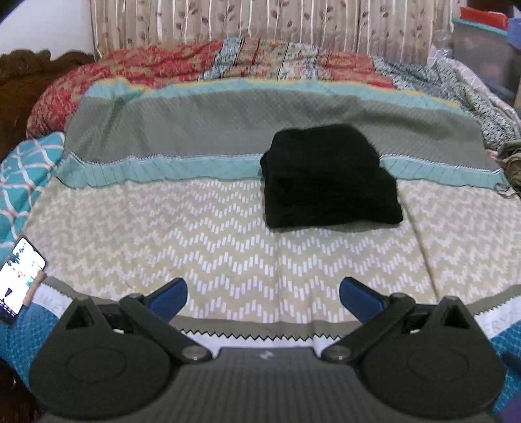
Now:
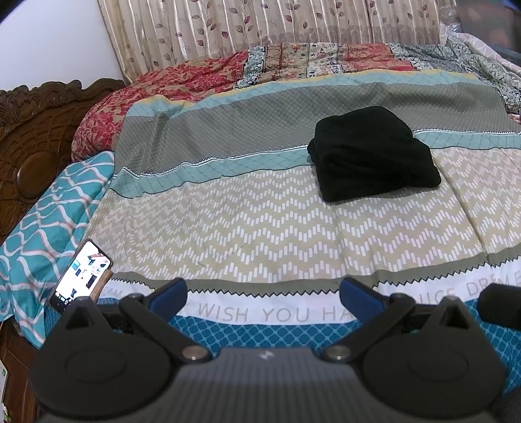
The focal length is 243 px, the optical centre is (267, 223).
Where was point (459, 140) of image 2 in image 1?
[430, 172]
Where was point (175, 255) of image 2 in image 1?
[104, 268]
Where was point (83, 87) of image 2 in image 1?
[52, 58]
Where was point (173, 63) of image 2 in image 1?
[146, 43]
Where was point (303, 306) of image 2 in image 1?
hidden
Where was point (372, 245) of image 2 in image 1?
[313, 289]
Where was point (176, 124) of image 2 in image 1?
[130, 111]
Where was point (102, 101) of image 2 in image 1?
[66, 76]
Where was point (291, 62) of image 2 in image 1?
[265, 60]
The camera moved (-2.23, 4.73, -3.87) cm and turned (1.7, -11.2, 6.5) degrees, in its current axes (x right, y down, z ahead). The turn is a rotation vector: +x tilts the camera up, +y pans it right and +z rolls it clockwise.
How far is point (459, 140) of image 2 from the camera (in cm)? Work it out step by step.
In image 1: (430, 172)
Lens distortion: too large to triangulate
Estimated depth ≈ 40.1 cm
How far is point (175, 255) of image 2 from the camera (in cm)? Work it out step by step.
In image 1: (104, 268)
Lens distortion: too large to triangulate
Estimated depth ≈ 37.4 cm
